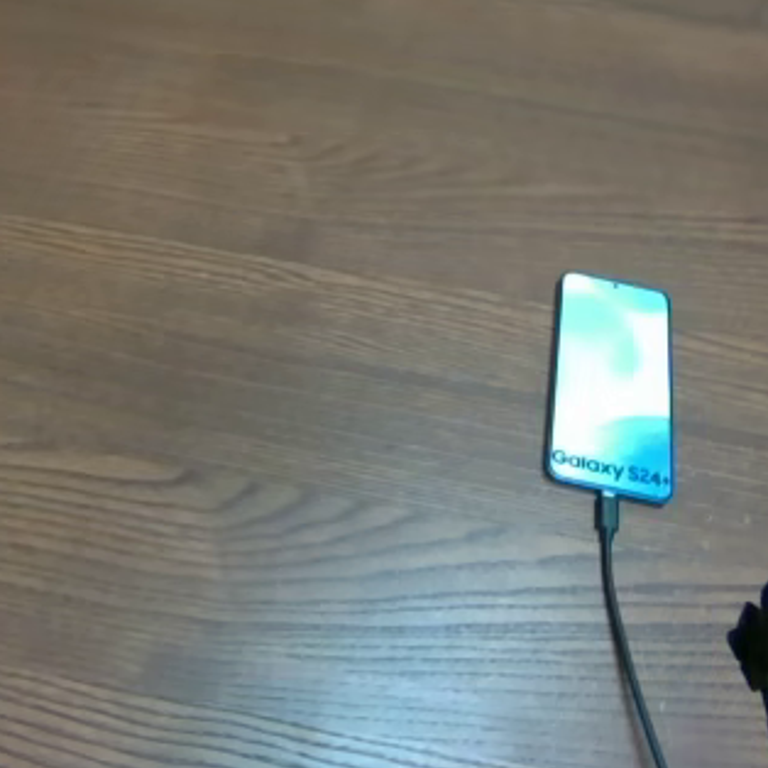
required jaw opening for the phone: 8cm
